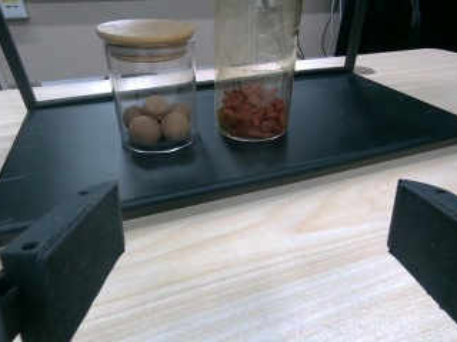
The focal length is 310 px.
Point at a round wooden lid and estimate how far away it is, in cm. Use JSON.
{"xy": [136, 32], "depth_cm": 20.3}
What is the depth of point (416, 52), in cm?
57.1
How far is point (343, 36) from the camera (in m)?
1.35
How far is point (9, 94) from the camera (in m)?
0.39
